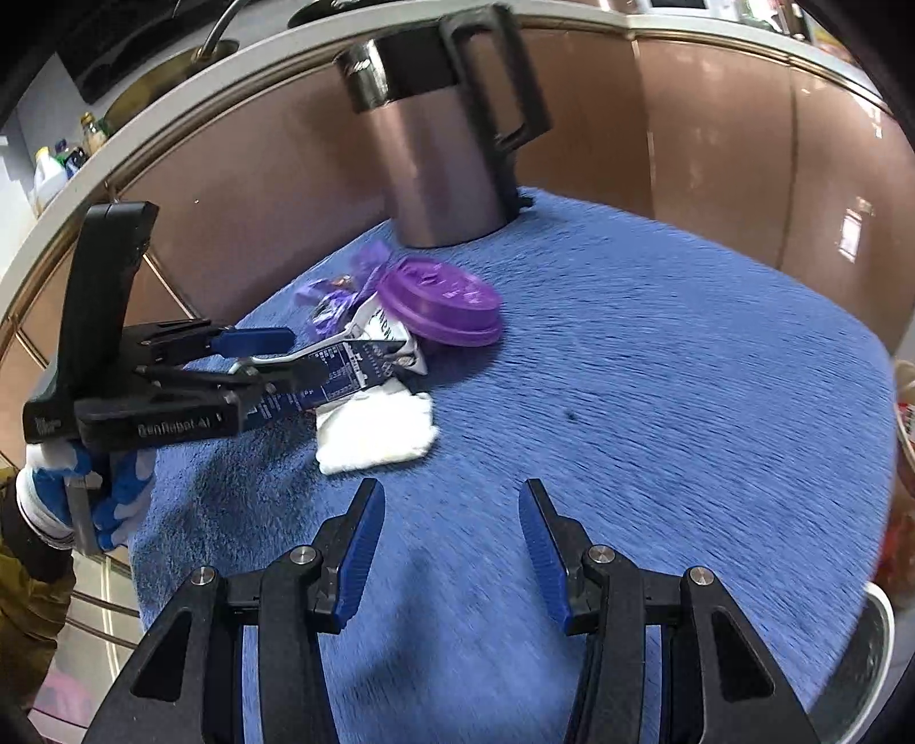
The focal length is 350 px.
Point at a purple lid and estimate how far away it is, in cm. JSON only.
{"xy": [441, 306], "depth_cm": 19.4}
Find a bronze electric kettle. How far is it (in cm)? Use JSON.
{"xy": [441, 154], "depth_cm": 27.3}
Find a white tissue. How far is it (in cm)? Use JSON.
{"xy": [378, 430], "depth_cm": 18.9}
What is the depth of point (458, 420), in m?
0.189
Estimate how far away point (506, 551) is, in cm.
13.7
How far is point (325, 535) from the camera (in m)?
0.085
